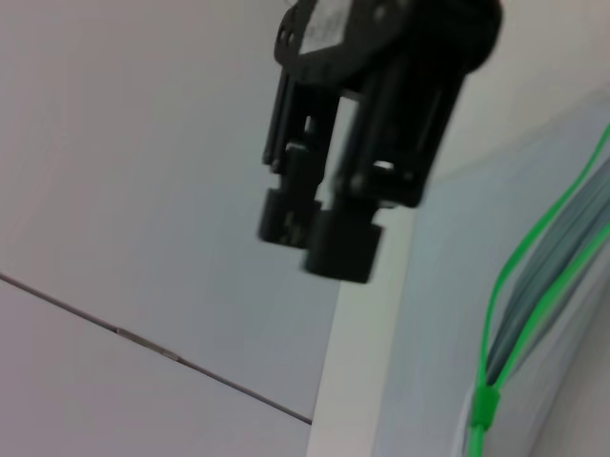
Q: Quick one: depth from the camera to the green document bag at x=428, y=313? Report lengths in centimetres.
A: 40.5 centimetres
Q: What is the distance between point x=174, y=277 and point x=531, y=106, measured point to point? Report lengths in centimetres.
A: 28.9 centimetres
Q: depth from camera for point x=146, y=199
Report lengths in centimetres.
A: 42.7 centimetres
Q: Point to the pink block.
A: not in frame
